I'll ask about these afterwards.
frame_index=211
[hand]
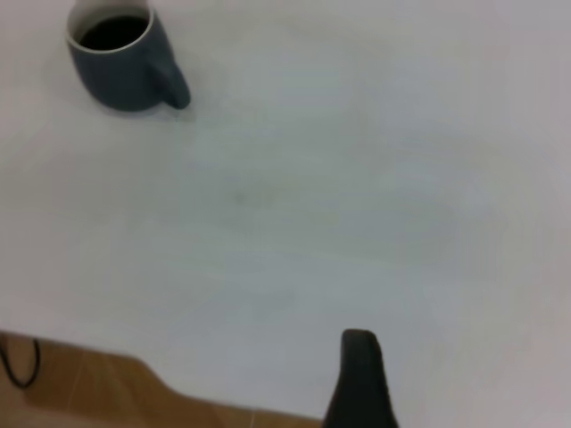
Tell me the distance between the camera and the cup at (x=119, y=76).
50.9cm
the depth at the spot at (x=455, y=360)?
46.6cm
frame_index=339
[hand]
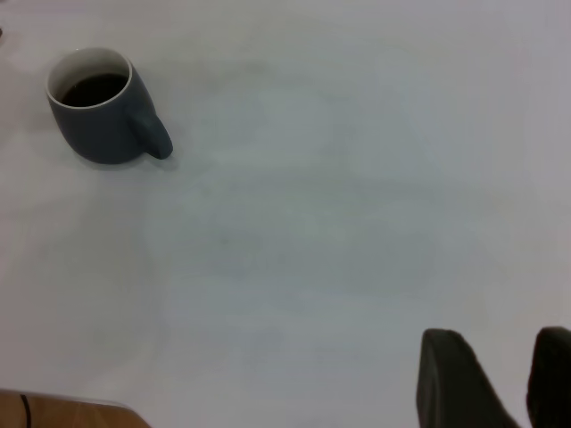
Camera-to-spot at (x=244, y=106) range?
60.6cm
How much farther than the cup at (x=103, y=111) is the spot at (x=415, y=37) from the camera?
15.0cm
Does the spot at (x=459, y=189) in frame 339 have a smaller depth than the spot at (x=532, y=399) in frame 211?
no
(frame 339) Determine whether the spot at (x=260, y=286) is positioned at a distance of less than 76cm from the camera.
yes
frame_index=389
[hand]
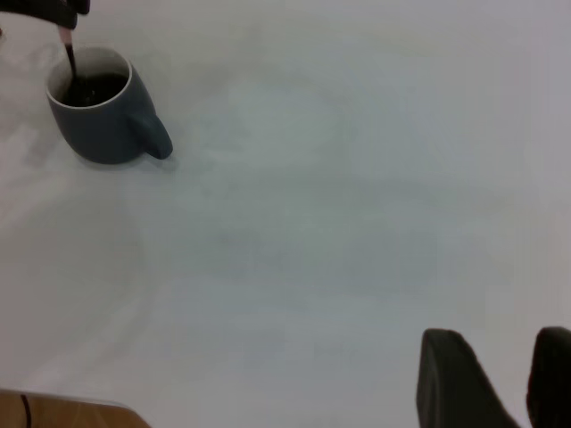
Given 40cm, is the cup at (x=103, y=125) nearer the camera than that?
no
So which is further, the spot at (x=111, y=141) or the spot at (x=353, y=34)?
the spot at (x=353, y=34)
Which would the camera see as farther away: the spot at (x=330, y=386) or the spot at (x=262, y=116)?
the spot at (x=262, y=116)
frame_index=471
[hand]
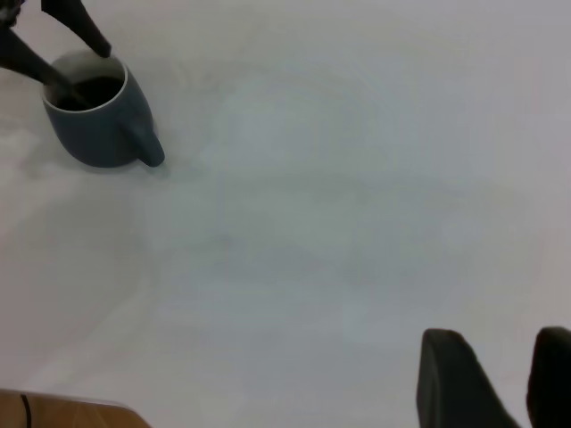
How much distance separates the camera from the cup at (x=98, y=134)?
52.8cm
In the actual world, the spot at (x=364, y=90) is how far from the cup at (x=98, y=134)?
29.2cm
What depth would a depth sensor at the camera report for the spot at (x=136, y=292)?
50.3cm
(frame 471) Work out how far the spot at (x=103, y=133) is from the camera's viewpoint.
52.9cm
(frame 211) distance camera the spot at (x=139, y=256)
50.3cm
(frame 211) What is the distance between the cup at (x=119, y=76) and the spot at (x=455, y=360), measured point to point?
39.5cm
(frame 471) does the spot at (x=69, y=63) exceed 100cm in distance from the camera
no
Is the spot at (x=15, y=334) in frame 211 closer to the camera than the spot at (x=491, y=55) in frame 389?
yes
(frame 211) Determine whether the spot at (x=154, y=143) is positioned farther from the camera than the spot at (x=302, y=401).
yes
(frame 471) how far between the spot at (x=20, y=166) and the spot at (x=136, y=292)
19.5cm
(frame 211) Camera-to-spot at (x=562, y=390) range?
45.8cm
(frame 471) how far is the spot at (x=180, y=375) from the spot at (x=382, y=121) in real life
33.7cm
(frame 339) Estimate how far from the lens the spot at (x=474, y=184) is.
55.9cm
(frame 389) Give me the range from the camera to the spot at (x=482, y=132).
59.0cm
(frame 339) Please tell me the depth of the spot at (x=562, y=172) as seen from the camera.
56.6cm
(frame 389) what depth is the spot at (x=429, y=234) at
53.1cm
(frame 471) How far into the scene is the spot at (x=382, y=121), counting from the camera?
59.7cm
